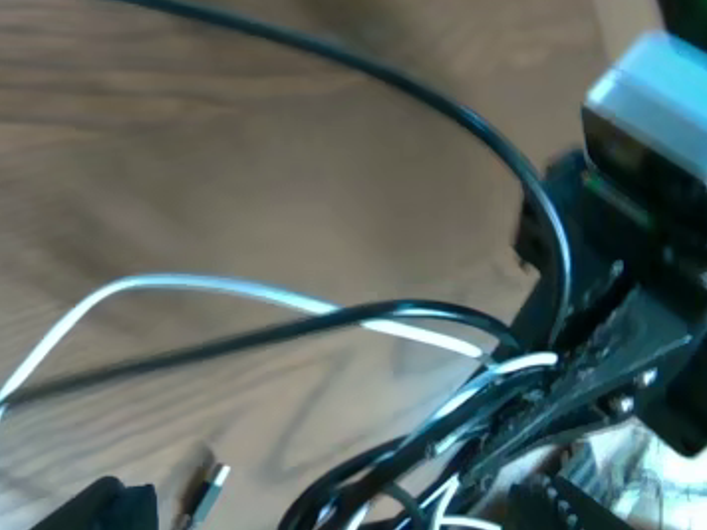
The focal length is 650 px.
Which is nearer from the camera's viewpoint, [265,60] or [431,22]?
[265,60]

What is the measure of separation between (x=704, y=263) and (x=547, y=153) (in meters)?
0.56

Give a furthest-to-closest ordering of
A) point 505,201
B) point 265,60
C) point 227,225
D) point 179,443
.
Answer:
point 505,201
point 265,60
point 227,225
point 179,443

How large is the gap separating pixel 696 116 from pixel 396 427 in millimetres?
382

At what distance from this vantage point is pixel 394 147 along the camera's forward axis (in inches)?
20.97

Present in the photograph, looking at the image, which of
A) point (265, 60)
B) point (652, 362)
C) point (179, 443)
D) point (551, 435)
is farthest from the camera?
point (265, 60)

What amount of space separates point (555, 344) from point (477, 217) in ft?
1.39

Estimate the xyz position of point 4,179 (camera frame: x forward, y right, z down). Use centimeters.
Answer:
(31.4, -17.3, -4.2)

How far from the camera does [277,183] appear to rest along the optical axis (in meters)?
0.44

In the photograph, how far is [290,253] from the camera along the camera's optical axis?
1.444ft

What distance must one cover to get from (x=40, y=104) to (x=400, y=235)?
0.28 m

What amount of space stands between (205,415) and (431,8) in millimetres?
424

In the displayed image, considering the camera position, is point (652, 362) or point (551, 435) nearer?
point (652, 362)

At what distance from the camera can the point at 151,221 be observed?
0.37 m

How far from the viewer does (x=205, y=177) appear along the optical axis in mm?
399

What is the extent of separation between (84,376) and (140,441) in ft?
0.16

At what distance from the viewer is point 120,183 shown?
0.36 meters

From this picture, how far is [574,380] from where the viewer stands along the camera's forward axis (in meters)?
0.18

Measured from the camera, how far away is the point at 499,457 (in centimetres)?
18.6

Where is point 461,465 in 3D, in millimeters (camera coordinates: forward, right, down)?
(183, 31, 57)

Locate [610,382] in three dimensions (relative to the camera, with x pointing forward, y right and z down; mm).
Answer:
(179, 71, 33)

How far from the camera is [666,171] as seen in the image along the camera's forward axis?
167 mm
